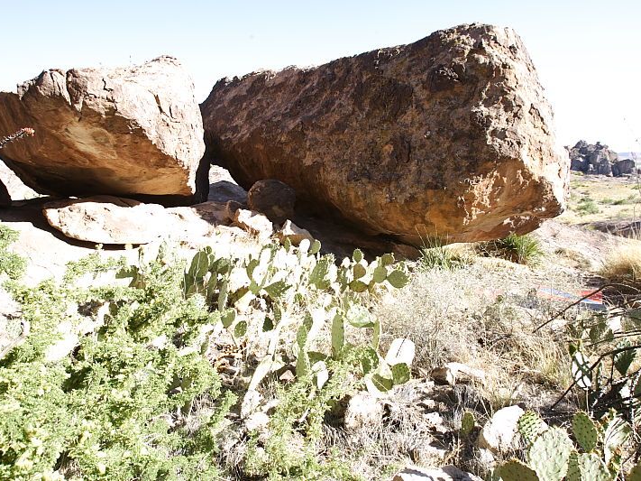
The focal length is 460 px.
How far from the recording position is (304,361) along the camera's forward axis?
7.57 feet

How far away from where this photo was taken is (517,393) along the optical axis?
2.53 meters

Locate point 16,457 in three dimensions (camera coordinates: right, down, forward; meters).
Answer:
(-0.94, 0.67, 1.40)

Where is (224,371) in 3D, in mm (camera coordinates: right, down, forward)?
(-562, 768, 2687)

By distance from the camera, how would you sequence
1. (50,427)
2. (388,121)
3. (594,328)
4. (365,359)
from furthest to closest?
(388,121) > (594,328) > (365,359) > (50,427)

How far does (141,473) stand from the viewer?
1733 mm

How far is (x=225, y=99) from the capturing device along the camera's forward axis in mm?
6541

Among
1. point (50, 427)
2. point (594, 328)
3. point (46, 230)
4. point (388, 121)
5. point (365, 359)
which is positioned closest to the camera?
point (50, 427)

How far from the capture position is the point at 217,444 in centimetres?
203

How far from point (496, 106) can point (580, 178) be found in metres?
48.7

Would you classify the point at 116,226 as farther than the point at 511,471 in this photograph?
Yes

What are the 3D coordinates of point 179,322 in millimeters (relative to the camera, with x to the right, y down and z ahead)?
(-737, 430, 2390)

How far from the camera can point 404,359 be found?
2.61 m

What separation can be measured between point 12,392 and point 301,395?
1.11 meters

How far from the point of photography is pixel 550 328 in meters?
3.36

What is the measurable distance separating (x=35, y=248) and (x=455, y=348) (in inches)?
136

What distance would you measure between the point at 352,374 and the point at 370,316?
0.35 metres

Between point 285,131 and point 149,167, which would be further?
point 285,131

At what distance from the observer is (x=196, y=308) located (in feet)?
8.06

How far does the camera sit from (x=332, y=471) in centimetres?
181

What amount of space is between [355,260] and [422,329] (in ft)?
2.95

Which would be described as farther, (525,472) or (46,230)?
(46,230)

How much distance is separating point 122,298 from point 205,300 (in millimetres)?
580
